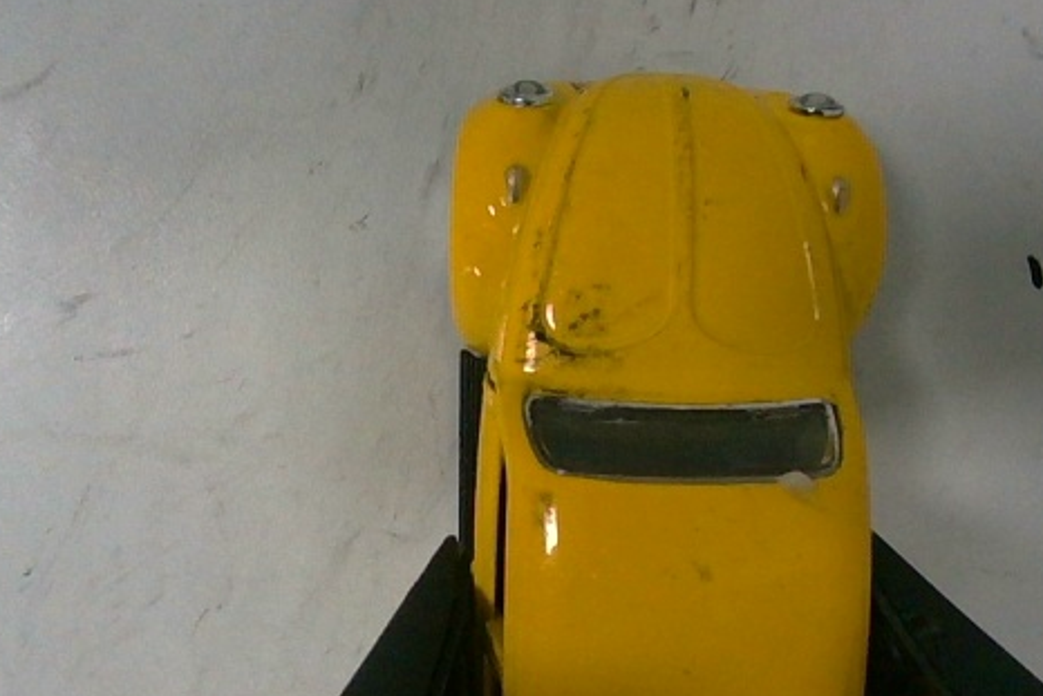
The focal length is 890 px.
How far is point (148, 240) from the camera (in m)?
0.109
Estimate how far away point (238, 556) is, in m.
0.116
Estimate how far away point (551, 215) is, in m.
0.085
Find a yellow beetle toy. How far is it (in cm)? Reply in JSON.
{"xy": [674, 482], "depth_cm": 7.9}
